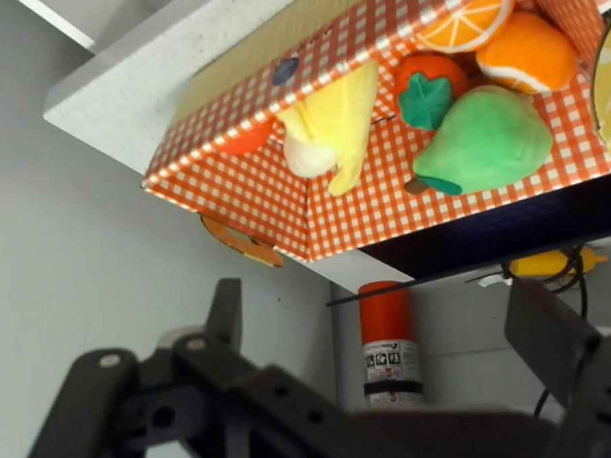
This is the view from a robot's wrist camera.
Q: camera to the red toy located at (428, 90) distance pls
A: 32 cm
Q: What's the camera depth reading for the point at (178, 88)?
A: 38 cm
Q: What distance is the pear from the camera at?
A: 29 cm
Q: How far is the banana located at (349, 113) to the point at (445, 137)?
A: 6 cm
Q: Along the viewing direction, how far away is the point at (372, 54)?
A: 22 cm
